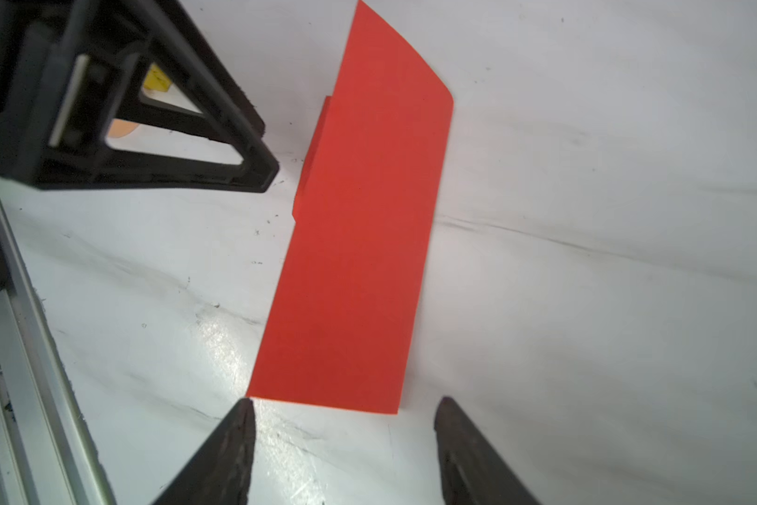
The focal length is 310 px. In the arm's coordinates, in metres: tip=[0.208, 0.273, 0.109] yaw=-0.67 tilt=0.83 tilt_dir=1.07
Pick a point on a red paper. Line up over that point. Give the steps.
Red paper: at (333, 352)
Spot straight below the gripper: (361, 393)
Gap right in the picture ≈ -0.010 m
Gap up in the picture ≈ 0.018 m
Picture right, in the arm's axes = (cos(yaw), sin(yaw)) = (cos(-0.67), sin(-0.67)) = (0.784, -0.621)
Picture up, in the arm's axes = (-sin(yaw), cos(yaw)) = (0.621, 0.784)
Move = gap right · picture right + gap up · picture up = -0.010 · (0.784, -0.621) + 0.018 · (0.621, 0.784) = (0.003, 0.020) m
New position = tip + move = (0.208, 0.273) + (0.003, 0.020) = (0.211, 0.293) m
Distance to move = √(0.003² + 0.020²) = 0.02022 m
Lined up to begin with (within 0.02 m)? 0.02022 ≥ 0.02, so no
